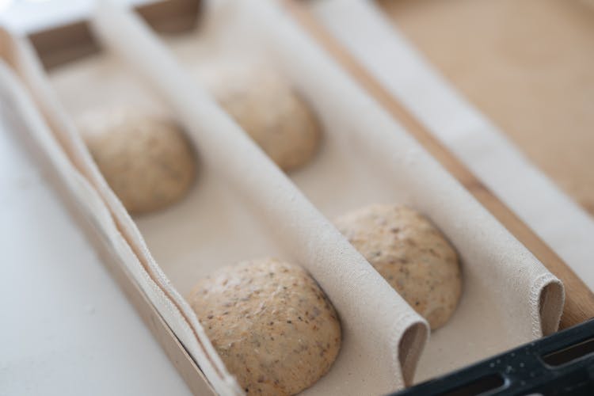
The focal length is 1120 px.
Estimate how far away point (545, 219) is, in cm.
87.0
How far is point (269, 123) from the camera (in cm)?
90.4
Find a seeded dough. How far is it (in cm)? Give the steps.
Pixel: (408, 257)
Edge pixels: (359, 209), (455, 306)
Apparent size = √((455 - 359)² + (306 - 209)²) = 136 px
True size ≈ 9.5 cm
Depth = focal length · true size / apparent size = 1120 · 9.5 / 136 = 78.2 cm
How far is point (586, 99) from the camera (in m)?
1.012
